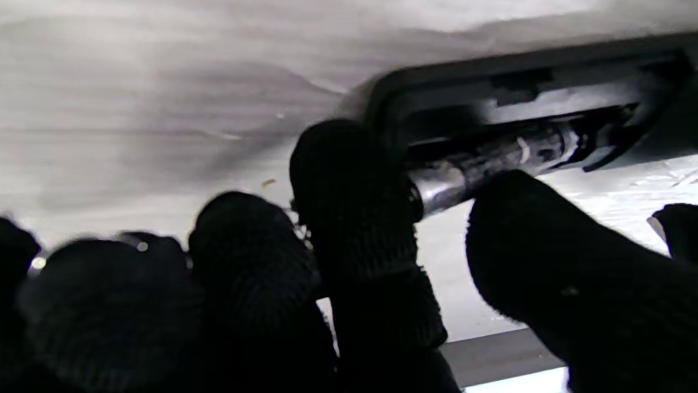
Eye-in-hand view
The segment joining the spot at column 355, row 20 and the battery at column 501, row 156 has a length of four centimetres.
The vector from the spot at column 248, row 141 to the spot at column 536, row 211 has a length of five centimetres.
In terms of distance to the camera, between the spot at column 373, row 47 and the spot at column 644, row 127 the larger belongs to the spot at column 644, row 127.
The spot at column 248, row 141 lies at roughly nine centimetres from the camera.
